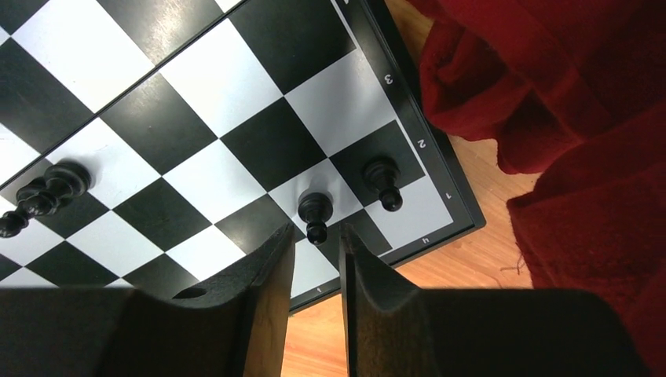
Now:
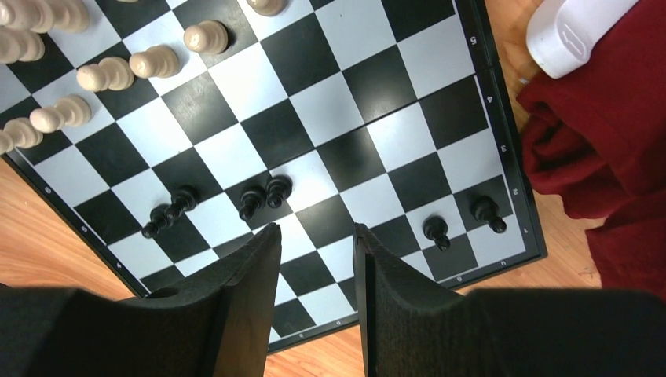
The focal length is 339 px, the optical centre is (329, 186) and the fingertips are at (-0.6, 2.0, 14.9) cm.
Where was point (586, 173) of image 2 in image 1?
[510, 107]
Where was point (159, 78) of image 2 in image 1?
out of view
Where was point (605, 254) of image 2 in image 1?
[530, 245]
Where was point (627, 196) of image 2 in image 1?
[571, 139]
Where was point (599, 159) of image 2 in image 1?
[521, 81]
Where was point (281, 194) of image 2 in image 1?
[64, 190]
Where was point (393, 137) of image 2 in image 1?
[207, 82]
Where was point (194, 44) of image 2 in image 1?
out of view
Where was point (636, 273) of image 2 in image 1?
[569, 280]
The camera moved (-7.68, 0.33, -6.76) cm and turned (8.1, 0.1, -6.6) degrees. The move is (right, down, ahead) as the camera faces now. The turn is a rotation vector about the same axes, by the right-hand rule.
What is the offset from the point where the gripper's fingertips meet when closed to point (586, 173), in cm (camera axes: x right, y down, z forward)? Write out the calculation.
Same point in image 1: (510, 107)
Lens distortion: small
With the camera's turn undone = (510, 107) rotated by (-8.1, -0.1, 6.6) degrees = (511, 177)
Disparity in x = 511 − 586 = -75 px
Pixels from centre = 511 − 329 = 182 px
Depth = (focal length × move right − pixels from centre × move ahead) ÷ disparity = (339 × (-7.68) − 182 × (-6.76)) ÷ (-75) = (-2603.52 − (-1230.32)) ÷ (-75) = -1373.2 ÷ (-75) = 18.3 cm
Right of the camera = (x − centre x) × depth ÷ focal length = (586 − 329) × 18.3 ÷ 339 = 13.9 cm
Down from the camera = (y − centre y) × depth ÷ focal length = (173 − 186) × 18.3 ÷ 339 = -0.7 cm
Offset = (right, down, depth) − fingertips = (13.9, -0.7, 18.3) − (-0.6, 2.0, 14.9) = (14.5, -2.7, 3.4) cm
Between the fingers? no
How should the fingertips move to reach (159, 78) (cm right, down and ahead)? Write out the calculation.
Same point in image 1: out of view, so can't triangulate
Depth ≈ 17.1 cm
Right of the camera = (x − centre x) × depth ÷ focal length = (159 − 329) × 17.1 ÷ 339 = -8.6 cm
Down from the camera = (y − centre y) × depth ÷ focal length = (78 − 186) × 17.1 ÷ 339 = -5.4 cm
Offset = (right, down, depth) − fingertips = (-8.6, -5.4, 17.1) − (-0.6, 2.0, 14.9) = (-8.0, -7.4, 2.2) cm
Between the fingers? no
